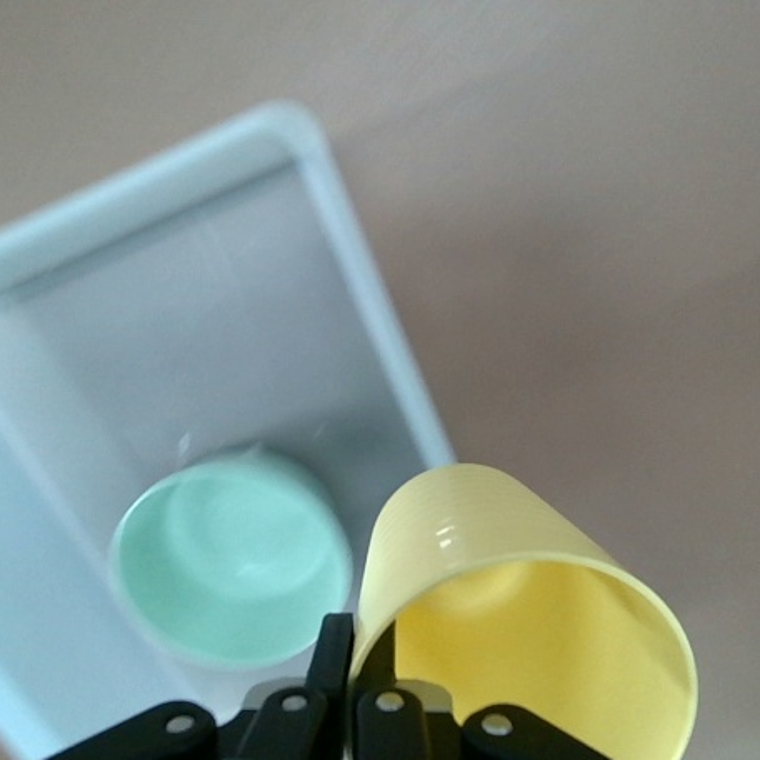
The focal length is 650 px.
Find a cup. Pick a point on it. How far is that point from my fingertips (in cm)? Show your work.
Where the fingertips would meet: at (358, 651), depth ≈ 16.4 cm
Cup: at (232, 559), depth ≈ 37.9 cm
Ahead = object depth - fingertip depth = 37.9 - 16.4 = 21.5 cm
Right of the fingertips ≈ -8.7 cm
Down from the fingertips ≈ 2.7 cm
Total distance = sqrt(ahead^2 + right^2 + down^2) = sqrt(21.5^2 + (-8.7)^2 + 2.7^2) = 23.4 cm
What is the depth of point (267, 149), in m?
0.30
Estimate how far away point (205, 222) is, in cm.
31.1
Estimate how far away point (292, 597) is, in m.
0.39
